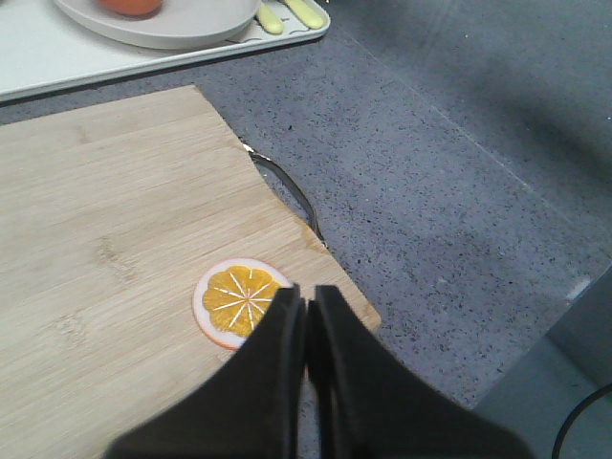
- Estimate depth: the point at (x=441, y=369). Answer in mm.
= 289
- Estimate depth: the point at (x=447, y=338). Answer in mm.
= 304
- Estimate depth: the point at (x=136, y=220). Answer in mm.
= 289
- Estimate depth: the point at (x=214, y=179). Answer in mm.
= 323
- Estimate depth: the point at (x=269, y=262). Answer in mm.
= 291
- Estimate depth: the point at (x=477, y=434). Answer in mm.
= 61
